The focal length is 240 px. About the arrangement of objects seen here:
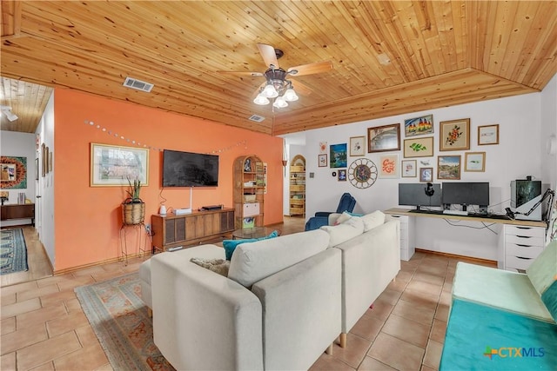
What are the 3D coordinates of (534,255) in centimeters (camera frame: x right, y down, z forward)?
(312, 86, 287)

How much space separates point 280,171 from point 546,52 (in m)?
5.21

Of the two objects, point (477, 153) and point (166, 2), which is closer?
point (166, 2)

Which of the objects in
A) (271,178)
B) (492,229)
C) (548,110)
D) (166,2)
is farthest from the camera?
(271,178)

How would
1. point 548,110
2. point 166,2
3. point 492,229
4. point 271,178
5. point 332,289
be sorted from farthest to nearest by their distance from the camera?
point 271,178
point 492,229
point 548,110
point 166,2
point 332,289

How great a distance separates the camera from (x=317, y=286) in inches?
59.6

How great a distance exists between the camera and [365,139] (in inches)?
195

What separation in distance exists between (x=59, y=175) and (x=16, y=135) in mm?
5171

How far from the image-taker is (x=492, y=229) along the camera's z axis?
12.1ft

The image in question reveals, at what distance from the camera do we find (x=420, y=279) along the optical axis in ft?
10.1

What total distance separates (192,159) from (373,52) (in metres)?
3.52

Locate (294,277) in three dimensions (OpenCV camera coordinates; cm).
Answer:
(9, 53, 135)

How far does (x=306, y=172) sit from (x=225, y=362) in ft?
16.7

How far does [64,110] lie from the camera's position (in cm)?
319

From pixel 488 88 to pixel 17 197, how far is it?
1042 centimetres

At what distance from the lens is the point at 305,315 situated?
1.42m

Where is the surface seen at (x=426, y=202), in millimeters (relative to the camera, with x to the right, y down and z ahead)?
(2515, 282, 4016)

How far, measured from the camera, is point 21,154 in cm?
624

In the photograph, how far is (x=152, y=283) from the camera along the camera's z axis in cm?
173

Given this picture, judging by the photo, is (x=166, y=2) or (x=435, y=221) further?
(x=435, y=221)

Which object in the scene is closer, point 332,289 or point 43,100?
point 332,289

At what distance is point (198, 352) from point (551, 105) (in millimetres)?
4653

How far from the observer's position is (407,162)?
14.6ft
